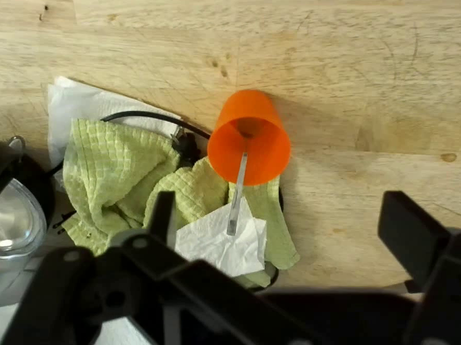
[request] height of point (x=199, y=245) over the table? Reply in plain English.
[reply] Point (x=199, y=245) is 82 mm above the table.
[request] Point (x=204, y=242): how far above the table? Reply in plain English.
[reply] Relative to the table, the height of point (x=204, y=242) is 81 mm.
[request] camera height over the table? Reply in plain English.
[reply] The camera is 375 mm above the table.
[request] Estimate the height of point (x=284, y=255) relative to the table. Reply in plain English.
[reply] Relative to the table, the height of point (x=284, y=255) is 26 mm.
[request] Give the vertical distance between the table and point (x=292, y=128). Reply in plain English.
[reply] Point (x=292, y=128) is 0 mm above the table.
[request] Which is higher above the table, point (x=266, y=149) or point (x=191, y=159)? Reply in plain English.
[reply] Of point (x=266, y=149) and point (x=191, y=159), point (x=266, y=149) is higher.
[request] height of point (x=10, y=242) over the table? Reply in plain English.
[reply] Measured up from the table, point (x=10, y=242) is at 56 mm.
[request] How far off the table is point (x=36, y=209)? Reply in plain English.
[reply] Point (x=36, y=209) is 55 mm above the table.
